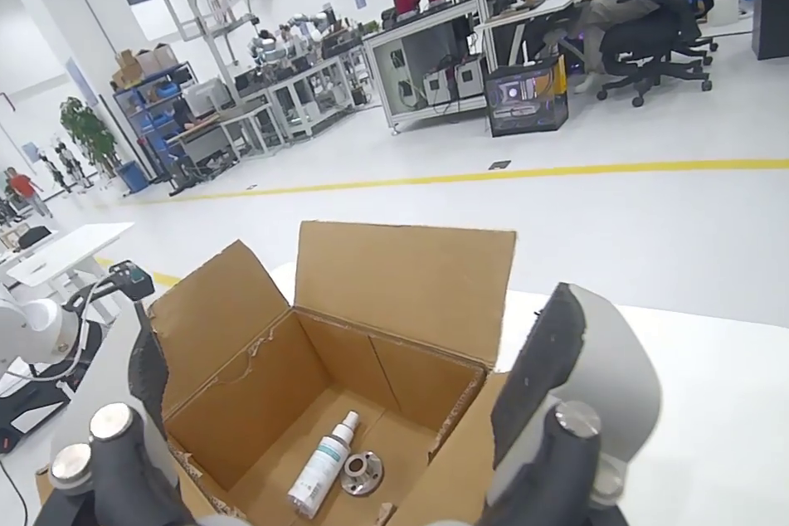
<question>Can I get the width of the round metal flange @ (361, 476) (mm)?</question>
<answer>50 mm.</answer>
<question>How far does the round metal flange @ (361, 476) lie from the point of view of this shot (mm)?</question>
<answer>472 mm.</answer>
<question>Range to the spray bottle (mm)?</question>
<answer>476 mm.</answer>
